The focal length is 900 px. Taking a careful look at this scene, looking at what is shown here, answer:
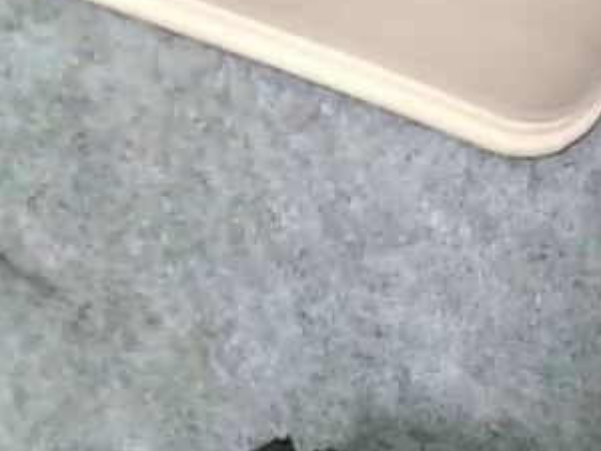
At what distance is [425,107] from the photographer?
171mm

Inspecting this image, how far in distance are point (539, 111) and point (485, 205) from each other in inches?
0.79

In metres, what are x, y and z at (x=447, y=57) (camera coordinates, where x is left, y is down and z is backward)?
(-0.025, -0.029, -0.158)

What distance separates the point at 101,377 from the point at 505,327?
0.071m

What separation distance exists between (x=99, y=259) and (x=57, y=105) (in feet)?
0.095

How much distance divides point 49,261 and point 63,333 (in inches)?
0.50

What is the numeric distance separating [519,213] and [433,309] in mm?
25

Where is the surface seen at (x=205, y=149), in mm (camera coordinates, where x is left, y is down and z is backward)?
(17, -13, -165)

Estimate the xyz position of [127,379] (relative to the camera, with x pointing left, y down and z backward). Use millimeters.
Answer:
(29, 26, -150)

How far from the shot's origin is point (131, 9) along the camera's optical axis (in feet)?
0.560

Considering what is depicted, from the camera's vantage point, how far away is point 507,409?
0.154m

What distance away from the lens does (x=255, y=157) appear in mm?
165

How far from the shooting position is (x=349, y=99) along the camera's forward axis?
6.75 inches

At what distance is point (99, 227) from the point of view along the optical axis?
6.24 inches

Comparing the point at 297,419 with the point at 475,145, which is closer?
the point at 297,419

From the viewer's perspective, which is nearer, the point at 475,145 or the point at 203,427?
the point at 203,427

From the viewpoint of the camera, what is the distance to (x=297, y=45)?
17.2 cm

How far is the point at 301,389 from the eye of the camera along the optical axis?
0.152 meters

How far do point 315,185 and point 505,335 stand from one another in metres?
0.044

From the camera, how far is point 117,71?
168 millimetres
